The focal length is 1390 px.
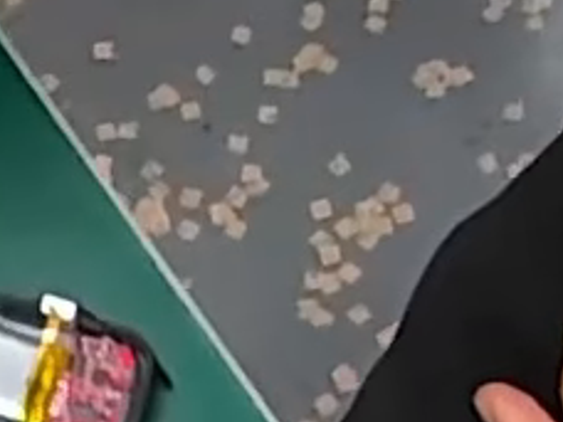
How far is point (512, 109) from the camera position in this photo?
1.122m

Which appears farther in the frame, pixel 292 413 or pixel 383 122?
pixel 383 122

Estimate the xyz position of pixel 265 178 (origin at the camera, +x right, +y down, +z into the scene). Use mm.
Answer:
(-13, -25, 1092)

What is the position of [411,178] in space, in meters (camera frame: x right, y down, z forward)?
(0.101, -0.025, 1.101)

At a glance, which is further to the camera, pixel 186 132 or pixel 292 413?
pixel 186 132

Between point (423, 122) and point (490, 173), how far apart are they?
6.8 centimetres

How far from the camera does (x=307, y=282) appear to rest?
3.485 feet

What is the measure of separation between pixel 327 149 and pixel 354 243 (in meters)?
0.083

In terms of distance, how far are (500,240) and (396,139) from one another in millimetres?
620

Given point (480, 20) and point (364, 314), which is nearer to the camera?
point (364, 314)

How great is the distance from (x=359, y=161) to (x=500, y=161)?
0.361 ft

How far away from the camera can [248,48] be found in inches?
45.36

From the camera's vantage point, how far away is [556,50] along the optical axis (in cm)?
115.3

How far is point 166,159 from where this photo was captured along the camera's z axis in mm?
1097

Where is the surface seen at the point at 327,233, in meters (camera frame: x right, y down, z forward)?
(0.035, 0.017, 1.077)

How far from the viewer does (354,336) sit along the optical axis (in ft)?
3.421

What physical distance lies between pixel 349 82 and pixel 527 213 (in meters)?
0.648

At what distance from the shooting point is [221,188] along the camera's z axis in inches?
42.78

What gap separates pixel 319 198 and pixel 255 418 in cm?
79.2

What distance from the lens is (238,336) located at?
1.037 meters

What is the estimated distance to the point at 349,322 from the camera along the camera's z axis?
3.440 ft
